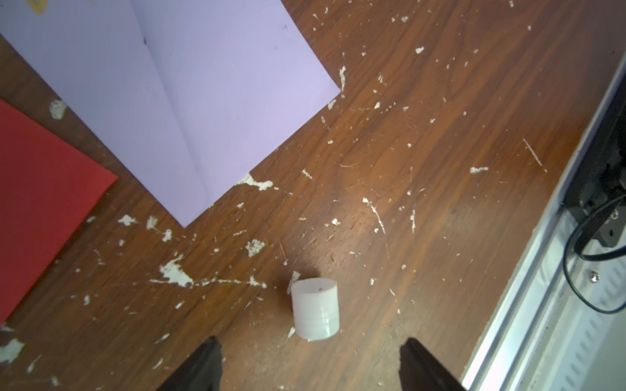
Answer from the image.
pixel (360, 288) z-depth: 14 centimeters
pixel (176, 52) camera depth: 12 centimeters
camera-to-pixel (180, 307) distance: 11 centimeters
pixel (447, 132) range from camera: 17 centimeters
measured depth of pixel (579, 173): 22 centimeters
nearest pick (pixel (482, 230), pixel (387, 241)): pixel (387, 241)
